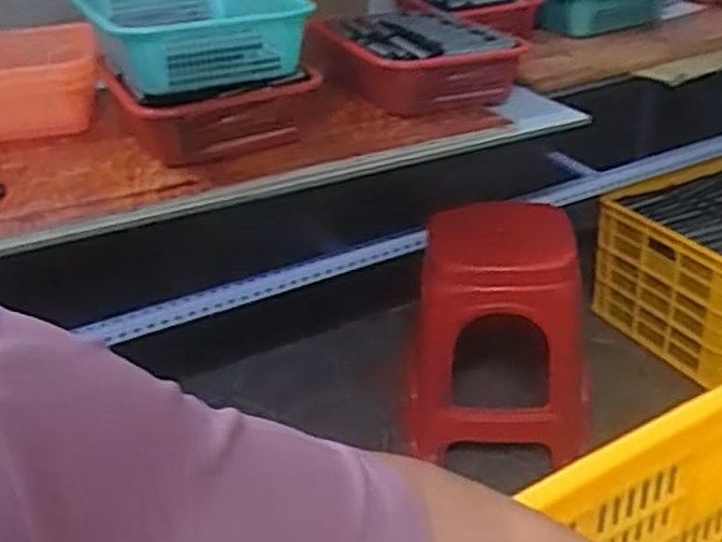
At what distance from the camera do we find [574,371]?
150.5 cm

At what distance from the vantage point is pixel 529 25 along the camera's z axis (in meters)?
1.806

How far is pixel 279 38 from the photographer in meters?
1.145

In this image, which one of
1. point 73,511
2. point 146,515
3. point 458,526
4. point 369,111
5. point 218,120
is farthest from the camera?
point 369,111

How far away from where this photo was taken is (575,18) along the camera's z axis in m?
1.802

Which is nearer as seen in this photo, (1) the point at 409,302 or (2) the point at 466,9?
(2) the point at 466,9

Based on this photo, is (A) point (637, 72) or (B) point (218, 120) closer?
(B) point (218, 120)

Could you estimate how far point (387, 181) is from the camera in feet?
6.280

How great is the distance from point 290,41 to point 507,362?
0.819 metres

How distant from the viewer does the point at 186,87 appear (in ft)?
3.717

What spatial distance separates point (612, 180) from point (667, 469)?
1.323 m

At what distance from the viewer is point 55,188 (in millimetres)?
1161

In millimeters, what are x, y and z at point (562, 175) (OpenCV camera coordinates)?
(461, -217, 1866)

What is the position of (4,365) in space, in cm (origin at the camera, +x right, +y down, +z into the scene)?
(-8.5, 2.2, 19.6)

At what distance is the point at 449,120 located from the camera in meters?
1.372

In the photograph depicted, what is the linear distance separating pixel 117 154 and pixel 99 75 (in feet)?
0.489

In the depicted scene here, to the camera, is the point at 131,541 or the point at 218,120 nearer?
the point at 131,541

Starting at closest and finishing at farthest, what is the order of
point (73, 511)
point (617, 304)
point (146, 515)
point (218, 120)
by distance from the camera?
point (73, 511) → point (146, 515) → point (218, 120) → point (617, 304)

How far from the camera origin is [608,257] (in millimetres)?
1854

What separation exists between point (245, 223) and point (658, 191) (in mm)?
953

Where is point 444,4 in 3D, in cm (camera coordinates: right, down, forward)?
(17.2, -54.8, 168.0)

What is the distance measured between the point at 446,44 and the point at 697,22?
71.7 centimetres

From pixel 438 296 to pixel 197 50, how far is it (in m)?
0.585
